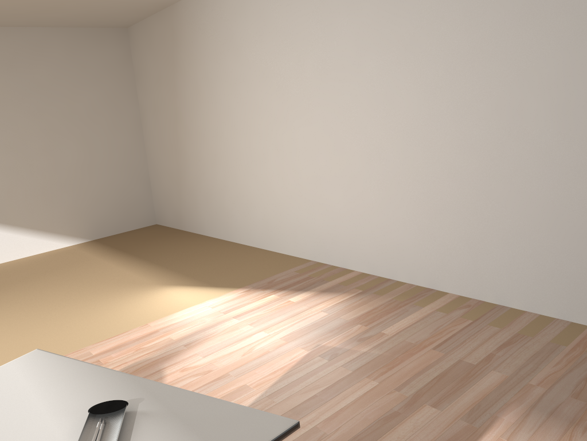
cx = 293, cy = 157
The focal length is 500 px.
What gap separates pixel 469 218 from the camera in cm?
315

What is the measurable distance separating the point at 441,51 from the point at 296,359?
6.56ft

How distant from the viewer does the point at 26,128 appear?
5849mm

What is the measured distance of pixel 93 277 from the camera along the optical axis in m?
4.70

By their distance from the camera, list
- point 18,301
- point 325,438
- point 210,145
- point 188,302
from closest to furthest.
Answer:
point 325,438 < point 188,302 < point 18,301 < point 210,145

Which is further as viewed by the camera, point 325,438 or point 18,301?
point 18,301

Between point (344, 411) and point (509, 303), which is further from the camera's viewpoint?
point (509, 303)

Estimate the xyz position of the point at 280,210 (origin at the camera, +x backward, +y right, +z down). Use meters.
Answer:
(-4.66, -0.12, 0.48)

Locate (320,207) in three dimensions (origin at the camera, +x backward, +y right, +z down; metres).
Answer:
(-4.23, 0.22, 0.41)

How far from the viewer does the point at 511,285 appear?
3010 millimetres

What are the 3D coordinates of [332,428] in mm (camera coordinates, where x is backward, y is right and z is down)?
(-2106, 161, 1125)

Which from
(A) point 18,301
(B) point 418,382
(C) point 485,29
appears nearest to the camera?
(B) point 418,382

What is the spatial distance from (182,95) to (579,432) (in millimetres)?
4836

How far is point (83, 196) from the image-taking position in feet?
20.5

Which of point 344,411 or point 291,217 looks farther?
point 291,217

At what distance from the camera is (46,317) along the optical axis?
381cm

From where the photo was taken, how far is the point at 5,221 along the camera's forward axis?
5716 millimetres

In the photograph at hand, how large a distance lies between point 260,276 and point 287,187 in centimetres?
83

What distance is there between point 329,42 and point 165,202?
361 centimetres

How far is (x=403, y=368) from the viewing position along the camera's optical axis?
8.20 feet

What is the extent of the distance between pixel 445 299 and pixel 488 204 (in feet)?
2.29

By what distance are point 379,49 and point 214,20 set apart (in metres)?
2.14

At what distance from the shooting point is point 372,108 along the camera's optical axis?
3621 mm
